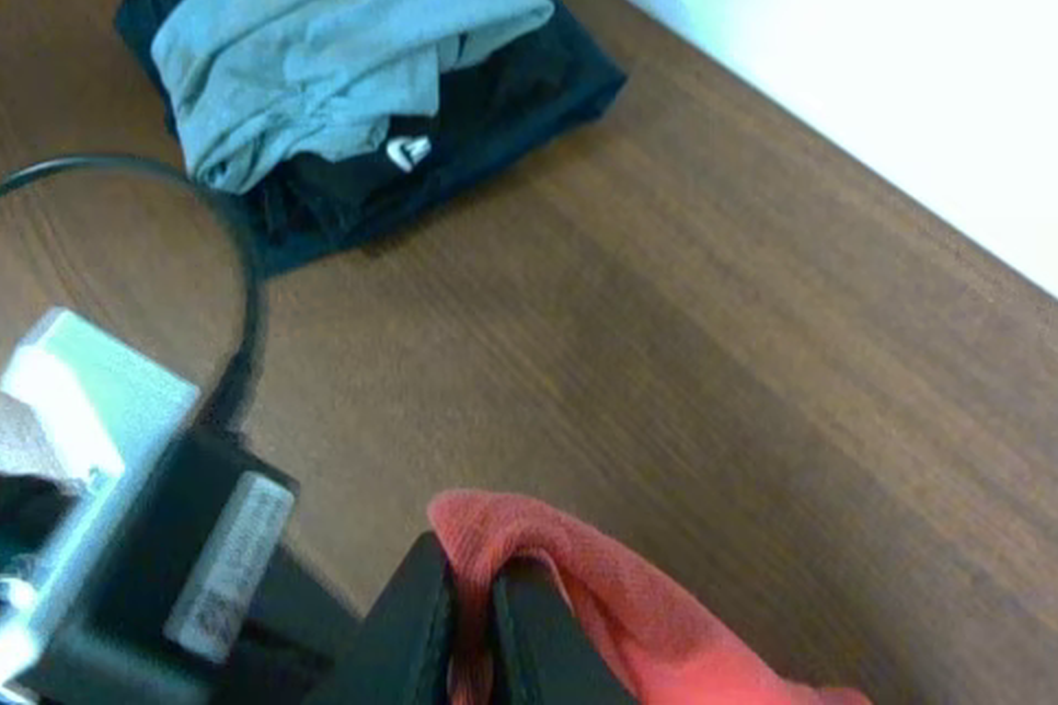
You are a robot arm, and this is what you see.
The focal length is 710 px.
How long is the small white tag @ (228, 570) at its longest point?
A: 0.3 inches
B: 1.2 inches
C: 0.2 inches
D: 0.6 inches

B

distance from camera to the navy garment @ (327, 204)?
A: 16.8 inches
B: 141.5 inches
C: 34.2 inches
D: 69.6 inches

A

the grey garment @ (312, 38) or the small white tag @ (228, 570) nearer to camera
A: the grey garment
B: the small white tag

B

